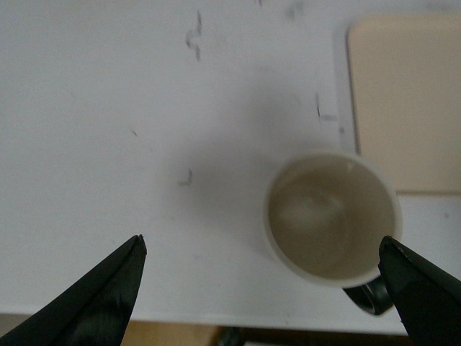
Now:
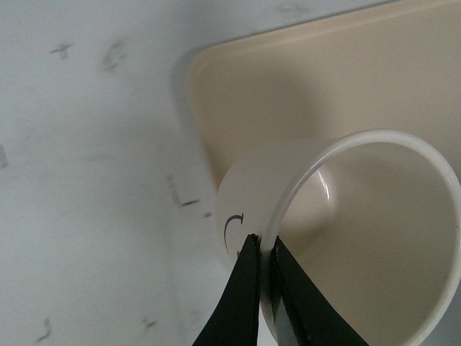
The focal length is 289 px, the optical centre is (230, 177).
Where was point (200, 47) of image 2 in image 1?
[361, 19]
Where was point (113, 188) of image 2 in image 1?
[271, 93]
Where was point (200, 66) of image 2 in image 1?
[359, 29]
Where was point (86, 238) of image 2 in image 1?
[240, 121]
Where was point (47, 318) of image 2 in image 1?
[193, 169]
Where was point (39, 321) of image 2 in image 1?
[187, 169]
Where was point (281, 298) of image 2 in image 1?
on the gripper
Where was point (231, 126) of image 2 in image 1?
[374, 74]
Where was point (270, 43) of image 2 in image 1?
[418, 26]
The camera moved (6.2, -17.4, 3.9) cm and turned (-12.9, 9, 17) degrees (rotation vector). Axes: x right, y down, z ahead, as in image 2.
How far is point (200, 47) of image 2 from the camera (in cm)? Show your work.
Match in image 1: (361, 19)
Lens distortion: small
Without the rotation = (361, 19) rotated by (12.9, -9, -17) degrees = (261, -99)
Shift in y = -99 - 47 = -146 px
Pixels from centre = -99 - 177 = -276 px
Depth = (focal length * move down - pixels from centre * move ahead) / shift = (289 * (-17.4) - (-276) * 3.9) / (-146) = (-5028.6 - (-1076.4)) / (-146) = -3952.2 / (-146) = 27.1 cm
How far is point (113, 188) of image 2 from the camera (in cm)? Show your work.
Match in image 1: (271, 93)
Lens distortion: small
Without the rotation = (271, 93) rotated by (12.9, -9, -17) degrees = (188, 15)
Shift in y = 15 - 188 = -173 px
Pixels from centre = 15 - 177 = -162 px
Depth = (focal length * move down - pixels from centre * move ahead) / shift = (289 * (-17.4) - (-162) * 3.9) / (-173) = (-5028.6 - (-631.8)) / (-173) = -4396.8 / (-173) = 25.4 cm
